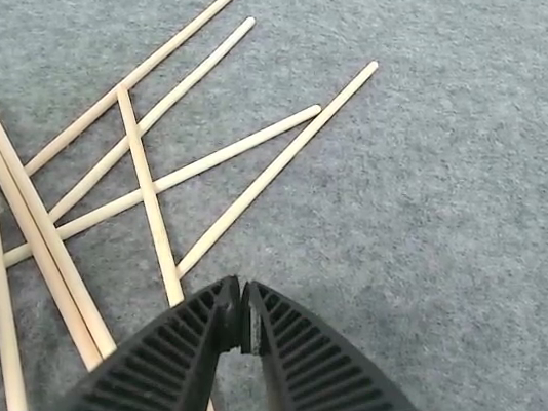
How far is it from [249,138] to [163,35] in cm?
9.5

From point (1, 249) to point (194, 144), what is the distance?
9.7 cm

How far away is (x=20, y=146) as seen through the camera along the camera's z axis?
22.3 cm

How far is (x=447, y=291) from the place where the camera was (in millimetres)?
208

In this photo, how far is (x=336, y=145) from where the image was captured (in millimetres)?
245

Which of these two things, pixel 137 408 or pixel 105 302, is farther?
pixel 105 302

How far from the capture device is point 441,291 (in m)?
0.208

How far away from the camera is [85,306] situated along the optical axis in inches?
7.02

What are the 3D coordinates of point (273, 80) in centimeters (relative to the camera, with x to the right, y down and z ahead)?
(0.0, -7.2, 26.6)

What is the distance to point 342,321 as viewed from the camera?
19.5cm

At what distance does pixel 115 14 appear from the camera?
28.3 cm

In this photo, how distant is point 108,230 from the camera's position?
205 millimetres

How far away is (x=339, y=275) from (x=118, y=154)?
4.68 inches

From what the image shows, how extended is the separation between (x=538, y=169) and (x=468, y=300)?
95 millimetres

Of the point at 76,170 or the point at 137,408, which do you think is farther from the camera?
the point at 76,170

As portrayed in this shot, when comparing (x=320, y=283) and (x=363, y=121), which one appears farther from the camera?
(x=363, y=121)

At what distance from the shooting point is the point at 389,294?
0.204 meters

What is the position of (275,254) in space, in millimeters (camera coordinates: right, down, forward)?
(1, 22, 208)

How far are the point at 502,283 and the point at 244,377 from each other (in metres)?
0.125

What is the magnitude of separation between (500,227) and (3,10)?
304 mm

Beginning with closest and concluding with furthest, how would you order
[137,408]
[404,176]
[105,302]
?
[137,408], [105,302], [404,176]

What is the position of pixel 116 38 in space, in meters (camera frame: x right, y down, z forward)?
(-0.093, -0.098, 0.272)

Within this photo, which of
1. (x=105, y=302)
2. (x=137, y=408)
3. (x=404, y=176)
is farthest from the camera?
(x=404, y=176)
